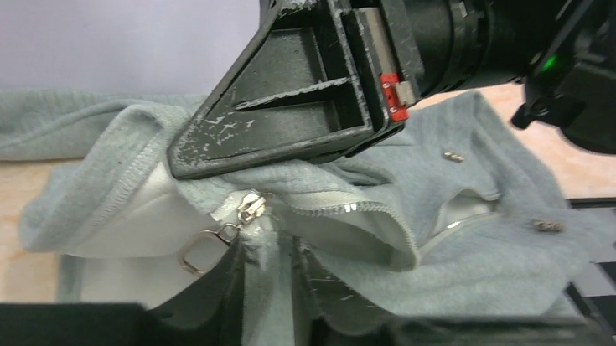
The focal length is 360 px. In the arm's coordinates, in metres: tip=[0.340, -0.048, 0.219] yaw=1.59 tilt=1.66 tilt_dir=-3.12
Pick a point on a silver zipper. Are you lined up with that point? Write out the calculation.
Silver zipper: pixel (251, 209)
Spot straight below the gripper: (270, 245)
Gap right in the picture ≈ -0.008 m
Gap up in the picture ≈ 0.006 m
Picture right, in the arm's axes = (cos(yaw), sin(yaw)) = (cos(1.59), sin(1.59)) = (-0.019, 1.000)
Picture up, in the arm's axes = (-sin(yaw), cos(yaw)) = (-1.000, -0.019)
Move = gap right · picture right + gap up · picture up = -0.008 · (-0.019, 1.000) + 0.006 · (-1.000, -0.019) = (-0.006, -0.008) m
Target = tip + move = (0.340, -0.048) + (-0.006, -0.008) = (0.334, -0.056) m
Length of the move = √((-0.006)² + (-0.008)²) = 0.010 m
Lined up (within 0.02 m)? 0.010 < 0.02, so yes
